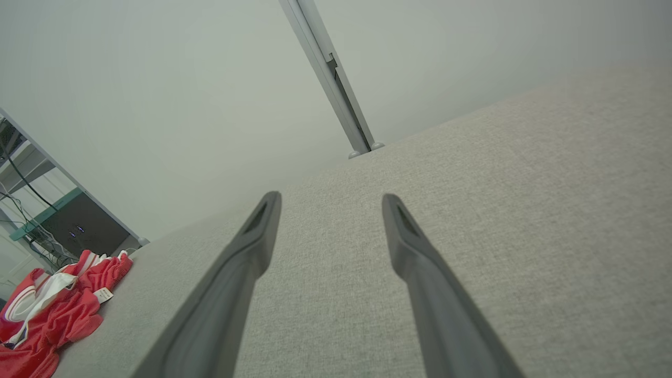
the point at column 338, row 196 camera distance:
341 mm.
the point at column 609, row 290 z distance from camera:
136 mm.
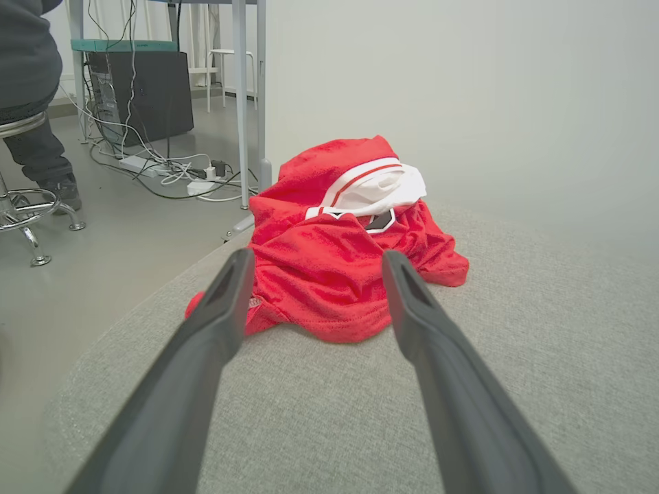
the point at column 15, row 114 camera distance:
771 mm.
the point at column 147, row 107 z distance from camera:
1754 mm.
